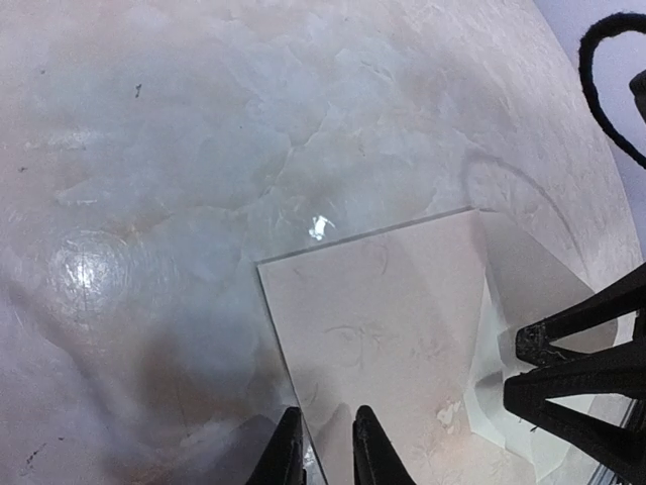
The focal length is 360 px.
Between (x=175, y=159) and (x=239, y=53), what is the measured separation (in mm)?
54

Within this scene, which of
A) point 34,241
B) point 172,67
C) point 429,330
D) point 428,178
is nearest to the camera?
point 34,241

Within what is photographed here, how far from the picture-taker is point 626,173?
1.266ft

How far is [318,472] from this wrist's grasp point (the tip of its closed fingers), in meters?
0.024

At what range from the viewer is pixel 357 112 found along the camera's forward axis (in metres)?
0.143

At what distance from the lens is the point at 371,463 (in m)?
0.065

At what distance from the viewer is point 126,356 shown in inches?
3.27

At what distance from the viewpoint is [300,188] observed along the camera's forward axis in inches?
4.77

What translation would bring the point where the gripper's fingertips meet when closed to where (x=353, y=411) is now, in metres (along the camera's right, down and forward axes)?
(0.009, 0.006, 0.016)

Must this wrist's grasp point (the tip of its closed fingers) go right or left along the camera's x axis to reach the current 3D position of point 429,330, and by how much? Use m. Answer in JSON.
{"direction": "right", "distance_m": 0.040}

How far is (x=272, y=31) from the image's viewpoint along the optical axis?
133 millimetres

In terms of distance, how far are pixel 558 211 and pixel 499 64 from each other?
0.124m

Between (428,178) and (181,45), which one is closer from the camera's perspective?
(181,45)

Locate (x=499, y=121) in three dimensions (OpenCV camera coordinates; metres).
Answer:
(0.114, -0.079, 0.205)

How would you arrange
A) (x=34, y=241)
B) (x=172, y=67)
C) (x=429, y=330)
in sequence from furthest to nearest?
(x=429, y=330), (x=172, y=67), (x=34, y=241)

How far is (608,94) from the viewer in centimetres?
38.8

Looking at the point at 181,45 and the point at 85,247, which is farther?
the point at 181,45

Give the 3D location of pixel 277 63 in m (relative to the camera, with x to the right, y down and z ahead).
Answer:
(-0.019, -0.072, 0.130)

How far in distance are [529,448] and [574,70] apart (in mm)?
507

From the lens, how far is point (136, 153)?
0.317 feet

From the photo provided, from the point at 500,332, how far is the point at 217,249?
13.4 cm

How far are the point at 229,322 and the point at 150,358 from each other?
25 mm

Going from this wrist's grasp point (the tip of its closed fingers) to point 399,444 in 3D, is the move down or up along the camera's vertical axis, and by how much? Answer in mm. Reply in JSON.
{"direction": "down", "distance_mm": 23}

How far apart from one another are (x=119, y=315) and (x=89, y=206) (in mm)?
32

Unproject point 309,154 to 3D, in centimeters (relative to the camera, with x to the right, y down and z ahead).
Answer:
(-0.5, -3.2, 12.6)

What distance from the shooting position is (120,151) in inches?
3.71
